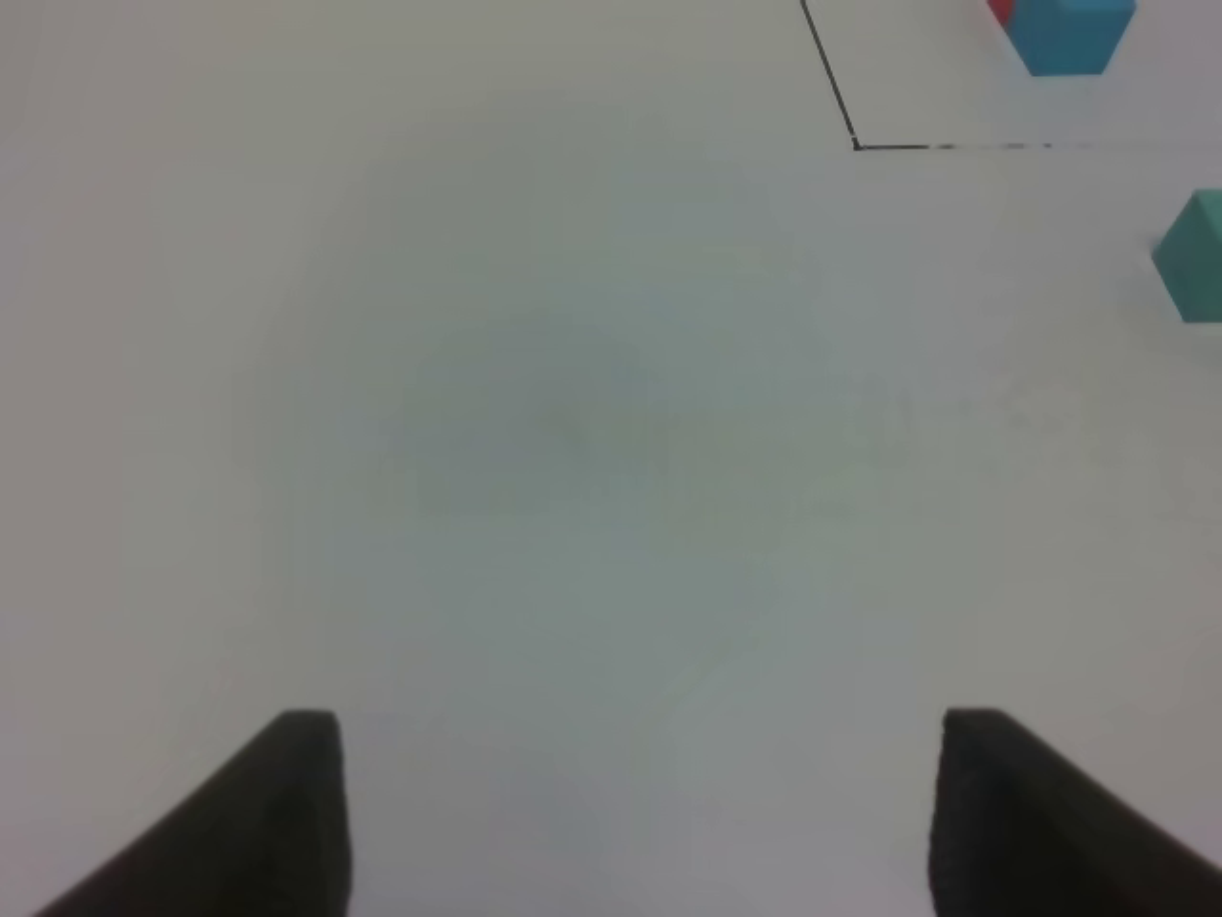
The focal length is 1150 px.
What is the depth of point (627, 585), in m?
0.396
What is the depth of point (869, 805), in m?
0.360
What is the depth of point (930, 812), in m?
0.360
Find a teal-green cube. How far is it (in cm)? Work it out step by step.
Pixel: (1190, 249)
Endpoints: (1187, 203), (1187, 321)
Apparent span = 321 - 203 = 118 px
True span ≈ 4.9 cm
Distance from the camera = focal length · true span / apparent span = 1150 · 4.9 / 118 = 47.8 cm
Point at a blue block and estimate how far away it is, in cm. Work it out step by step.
Pixel: (1062, 37)
Endpoints: (1011, 38), (1119, 38)
Apparent span = 1119 - 1011 = 108 px
True span ≈ 5.1 cm
Distance from the camera = focal length · true span / apparent span = 1150 · 5.1 / 108 = 54.3 cm
